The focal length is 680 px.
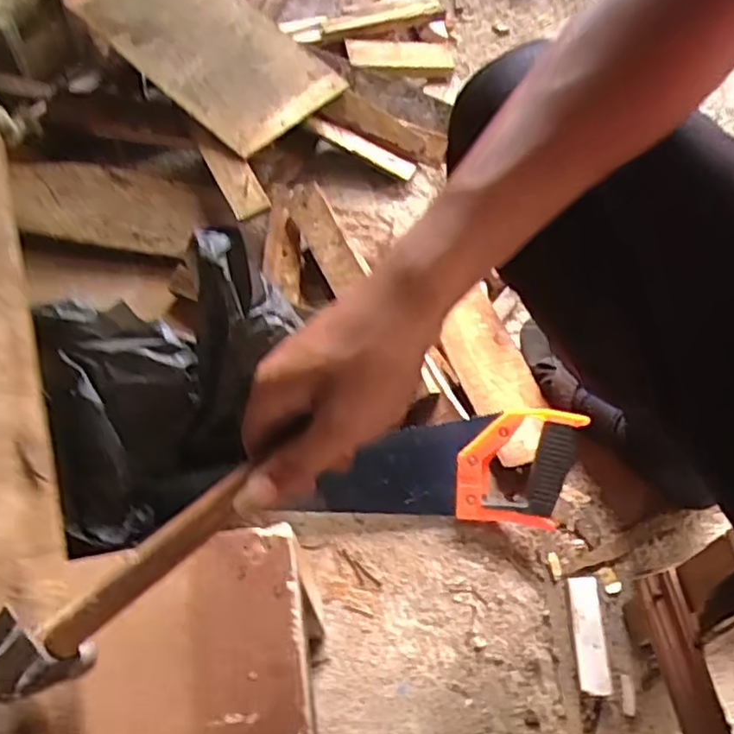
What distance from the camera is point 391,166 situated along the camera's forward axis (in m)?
0.944

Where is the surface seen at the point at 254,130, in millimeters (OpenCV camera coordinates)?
(-141, -297, 889)

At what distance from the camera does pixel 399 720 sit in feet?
1.891

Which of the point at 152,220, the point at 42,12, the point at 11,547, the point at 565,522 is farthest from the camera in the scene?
the point at 42,12

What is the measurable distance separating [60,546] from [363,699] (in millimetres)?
303

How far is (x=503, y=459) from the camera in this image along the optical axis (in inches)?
28.30

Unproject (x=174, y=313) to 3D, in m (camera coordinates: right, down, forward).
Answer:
(-0.232, -0.063, 0.843)

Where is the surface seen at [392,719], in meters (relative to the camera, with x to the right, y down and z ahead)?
(0.022, 0.306, 0.577)

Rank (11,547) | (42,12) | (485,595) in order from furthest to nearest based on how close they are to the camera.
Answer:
(42,12) > (485,595) > (11,547)

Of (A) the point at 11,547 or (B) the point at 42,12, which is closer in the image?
(A) the point at 11,547

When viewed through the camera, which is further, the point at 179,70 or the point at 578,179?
the point at 179,70

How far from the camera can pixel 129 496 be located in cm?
66.2

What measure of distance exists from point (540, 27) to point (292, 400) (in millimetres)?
1113

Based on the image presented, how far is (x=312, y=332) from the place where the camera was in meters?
0.332

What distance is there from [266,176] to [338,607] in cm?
57.0

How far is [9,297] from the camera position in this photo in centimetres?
53.3

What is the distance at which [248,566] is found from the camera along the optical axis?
44.5cm

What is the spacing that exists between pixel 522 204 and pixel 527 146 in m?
0.026

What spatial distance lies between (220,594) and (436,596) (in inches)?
10.66

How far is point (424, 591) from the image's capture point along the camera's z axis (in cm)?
64.2

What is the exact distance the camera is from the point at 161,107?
0.919 metres

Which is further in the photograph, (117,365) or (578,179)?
(117,365)

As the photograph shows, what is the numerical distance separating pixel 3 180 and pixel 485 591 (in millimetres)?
571
